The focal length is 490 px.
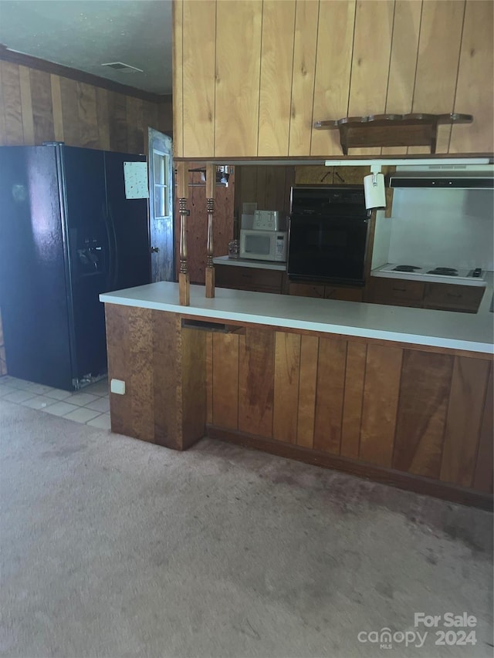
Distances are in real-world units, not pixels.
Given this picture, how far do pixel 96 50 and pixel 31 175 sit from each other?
100cm

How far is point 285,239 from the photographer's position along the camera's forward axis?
4660 mm

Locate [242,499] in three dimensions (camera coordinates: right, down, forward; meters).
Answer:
(-0.02, 0.82, 2.34)

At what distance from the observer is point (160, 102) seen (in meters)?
4.88

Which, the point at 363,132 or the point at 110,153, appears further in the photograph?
the point at 110,153

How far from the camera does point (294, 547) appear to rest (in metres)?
2.02

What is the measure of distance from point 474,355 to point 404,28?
4.27 ft

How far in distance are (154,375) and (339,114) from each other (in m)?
1.65

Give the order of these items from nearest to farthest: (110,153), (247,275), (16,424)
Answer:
(16,424)
(110,153)
(247,275)

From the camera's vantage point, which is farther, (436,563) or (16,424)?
(16,424)

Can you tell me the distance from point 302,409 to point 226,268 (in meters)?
2.48

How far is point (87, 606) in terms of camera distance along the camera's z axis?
169cm

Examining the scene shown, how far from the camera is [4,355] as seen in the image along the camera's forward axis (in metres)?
3.87

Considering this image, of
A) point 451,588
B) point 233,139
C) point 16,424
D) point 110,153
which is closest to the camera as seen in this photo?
point 451,588

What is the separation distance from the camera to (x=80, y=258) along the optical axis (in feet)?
11.6

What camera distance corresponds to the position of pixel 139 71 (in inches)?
155

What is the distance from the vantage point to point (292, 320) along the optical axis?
229 centimetres

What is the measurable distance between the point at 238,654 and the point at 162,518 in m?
0.76

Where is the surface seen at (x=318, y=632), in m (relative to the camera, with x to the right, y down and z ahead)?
(0.24, 1.01, 1.62)

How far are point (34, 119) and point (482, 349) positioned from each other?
11.6 feet

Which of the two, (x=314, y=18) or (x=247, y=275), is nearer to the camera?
(x=314, y=18)

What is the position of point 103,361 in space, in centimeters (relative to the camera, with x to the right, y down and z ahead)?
(-115, 26, 391)

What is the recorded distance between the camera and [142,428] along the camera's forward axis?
2.89m
